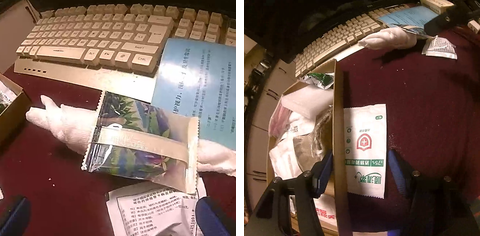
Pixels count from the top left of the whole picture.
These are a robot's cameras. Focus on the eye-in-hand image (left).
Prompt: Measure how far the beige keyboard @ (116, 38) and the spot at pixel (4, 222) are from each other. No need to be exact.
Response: 25 cm

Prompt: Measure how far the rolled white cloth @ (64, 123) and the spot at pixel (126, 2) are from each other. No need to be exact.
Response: 24 cm

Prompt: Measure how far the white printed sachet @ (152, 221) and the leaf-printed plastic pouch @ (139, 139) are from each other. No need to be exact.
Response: 6 cm

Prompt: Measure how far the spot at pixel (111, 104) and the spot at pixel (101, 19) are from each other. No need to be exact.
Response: 20 cm

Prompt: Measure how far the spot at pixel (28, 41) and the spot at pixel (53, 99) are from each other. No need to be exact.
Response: 17 cm

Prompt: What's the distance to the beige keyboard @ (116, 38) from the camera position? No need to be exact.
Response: 26 cm

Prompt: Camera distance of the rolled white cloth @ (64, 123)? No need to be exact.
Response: 16 cm

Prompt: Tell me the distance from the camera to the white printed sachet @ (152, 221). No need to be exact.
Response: 13 cm

